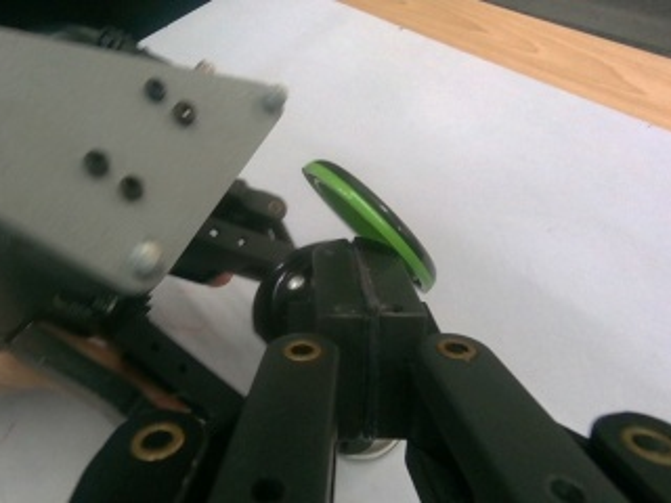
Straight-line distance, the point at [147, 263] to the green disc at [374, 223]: 6.6 cm.
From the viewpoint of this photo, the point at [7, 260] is 8.8 cm away.
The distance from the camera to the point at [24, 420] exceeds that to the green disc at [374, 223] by 10.0 cm.
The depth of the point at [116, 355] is 10.0 cm.
